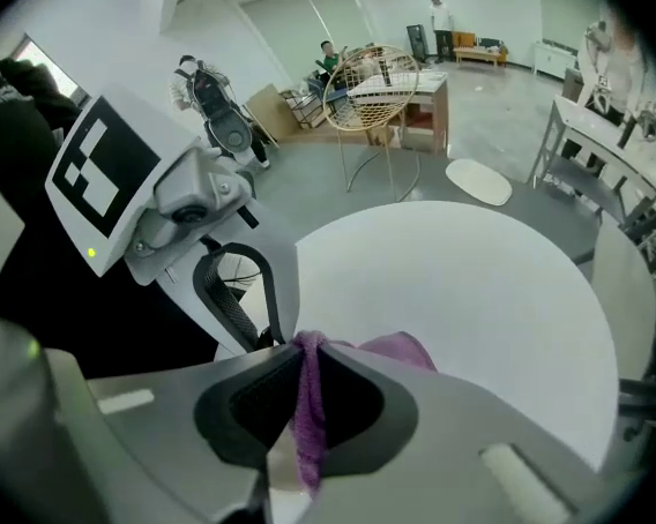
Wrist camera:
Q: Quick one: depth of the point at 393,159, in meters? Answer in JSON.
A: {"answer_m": 1.155}
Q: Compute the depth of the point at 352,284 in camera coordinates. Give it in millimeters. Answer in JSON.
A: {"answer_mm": 193}
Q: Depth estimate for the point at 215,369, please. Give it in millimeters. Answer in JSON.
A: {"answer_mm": 57}
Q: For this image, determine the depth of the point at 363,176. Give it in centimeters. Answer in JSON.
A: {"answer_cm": 120.3}
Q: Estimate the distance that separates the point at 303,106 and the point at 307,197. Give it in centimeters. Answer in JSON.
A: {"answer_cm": 201.3}
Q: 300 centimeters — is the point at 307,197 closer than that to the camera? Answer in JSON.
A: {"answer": true}
